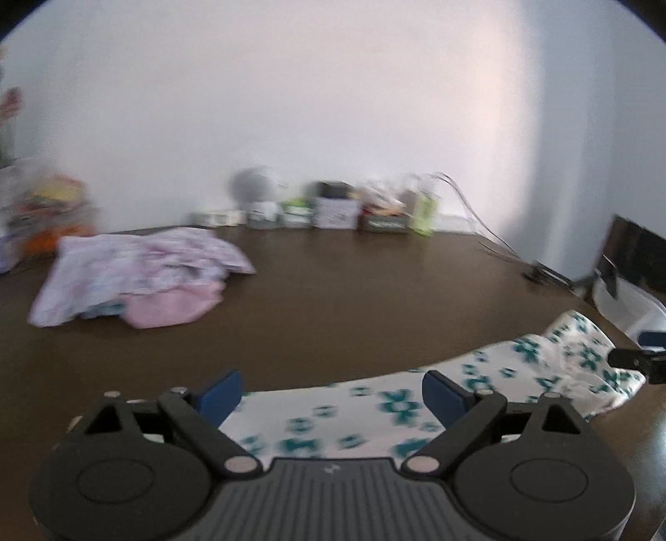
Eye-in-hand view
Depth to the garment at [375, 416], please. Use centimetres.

20.5 cm

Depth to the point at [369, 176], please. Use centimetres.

68.4 cm

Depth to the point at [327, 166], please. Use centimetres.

65.7 cm

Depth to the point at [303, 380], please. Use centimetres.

25.4 cm

